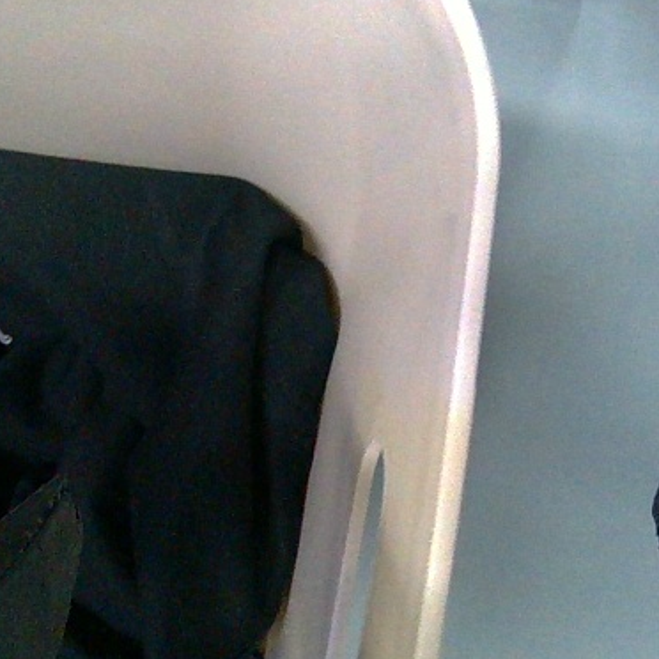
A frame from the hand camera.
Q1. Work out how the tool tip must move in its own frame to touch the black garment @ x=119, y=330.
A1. left: 0.064 m / down: 0.045 m / forward: 0.123 m

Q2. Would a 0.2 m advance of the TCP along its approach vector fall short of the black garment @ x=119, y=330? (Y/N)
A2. N

